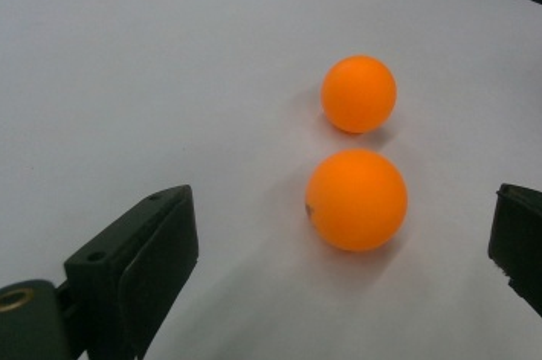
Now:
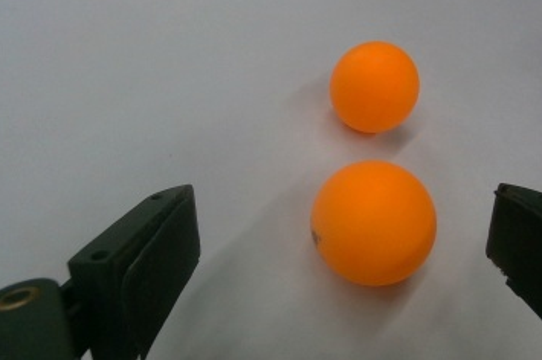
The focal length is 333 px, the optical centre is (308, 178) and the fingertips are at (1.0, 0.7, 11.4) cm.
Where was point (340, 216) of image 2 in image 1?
[330, 190]
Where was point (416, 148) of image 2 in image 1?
[395, 147]
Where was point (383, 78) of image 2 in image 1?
[366, 86]
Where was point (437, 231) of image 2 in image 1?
[409, 208]
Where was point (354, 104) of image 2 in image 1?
[342, 109]
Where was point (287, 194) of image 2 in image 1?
[284, 182]
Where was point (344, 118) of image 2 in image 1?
[333, 120]
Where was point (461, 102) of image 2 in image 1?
[435, 109]
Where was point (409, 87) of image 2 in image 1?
[388, 94]
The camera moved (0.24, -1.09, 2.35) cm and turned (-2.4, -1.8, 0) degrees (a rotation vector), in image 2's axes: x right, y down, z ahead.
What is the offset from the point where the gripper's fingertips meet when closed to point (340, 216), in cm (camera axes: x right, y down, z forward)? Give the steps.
Match in image 1: (330, 190)
Lens distortion: small
Corrected for the turn = (330, 190) rotated by (2.4, 1.8, 0) degrees = (341, 176)
Disparity in y = 176 - 216 = -40 px
Pixels from centre = 176 - 178 = -2 px
Depth = (focal length * move down - pixels from centre * move ahead) / disparity = (333 * (-1.09) - (-2) * 2.35) / (-40) = (-362.97 - (-4.7)) / (-40) = -358.27 / (-40) = 9.0 cm
Right of the camera = (x - centre x) * depth / focal length = (340 - 308) * 9.0 / 333 = 0.9 cm
Down from the camera = (y - centre y) * depth / focal length = (216 - 178) * 9.0 / 333 = 1.0 cm
From the fingertips = (right, down, depth) - fingertips = (0.9, 1.0, 9.0) - (1.0, 0.7, 11.4) = (-0.1, 0.3, -2.4) cm
Between the fingers? yes
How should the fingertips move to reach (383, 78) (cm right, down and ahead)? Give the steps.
Match in image 1: (366, 86)
Lens distortion: small
Corrected for the turn = (366, 86) rotated by (2.4, 1.8, 0) degrees = (378, 70)
Disparity in y = 70 - 78 = -8 px, too small to triangulate
Depth by eye ~ 13.4 cm
Right of the camera = (x - centre x) * depth / focal length = (383 - 308) * 13.4 / 333 = 3.0 cm
Down from the camera = (y - centre y) * depth / focal length = (78 - 178) * 13.4 / 333 = -4.0 cm
From the fingertips = (right, down, depth) - fingertips = (3.0, -4.0, 13.4) - (1.0, 0.7, 11.4) = (2.0, -4.7, 2.0) cm
Between the fingers? no
